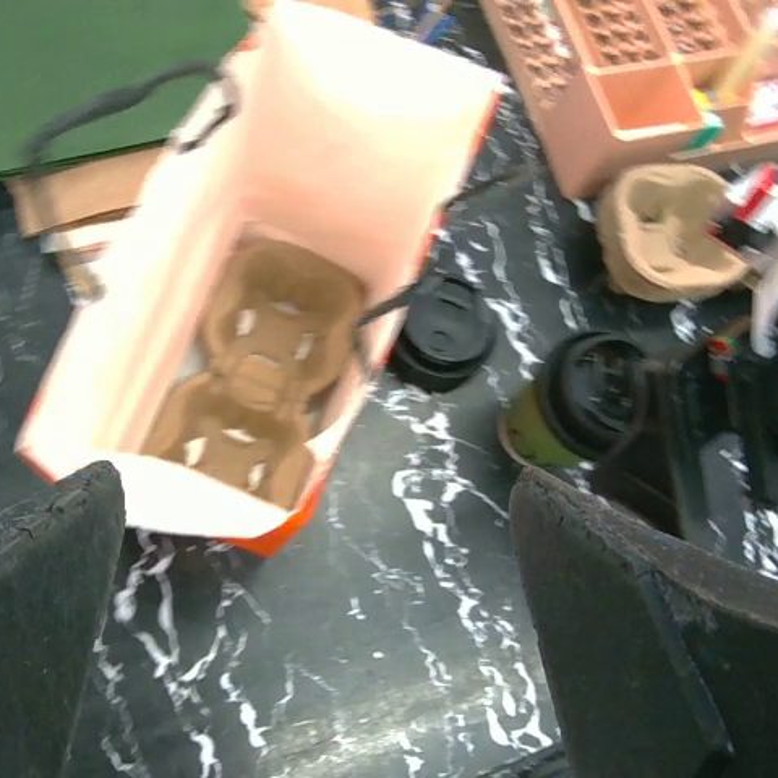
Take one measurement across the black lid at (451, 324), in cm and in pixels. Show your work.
Physical size ~ 9.0 cm
Endpoints: (428, 391), (466, 281)
Size in pixels = sqrt((466 - 428)**2 + (391 - 281)**2) = 116 px
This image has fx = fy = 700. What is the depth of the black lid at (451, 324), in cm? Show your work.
Distance = focal length * physical size / size in pixels = 700 * 9.0 / 116 = 54.3 cm
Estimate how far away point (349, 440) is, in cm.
53.4
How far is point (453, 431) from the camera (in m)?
0.547
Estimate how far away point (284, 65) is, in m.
0.329
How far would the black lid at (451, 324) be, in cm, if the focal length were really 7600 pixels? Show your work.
Distance = focal length * physical size / size in pixels = 7600 * 9.0 / 116 = 589.7 cm
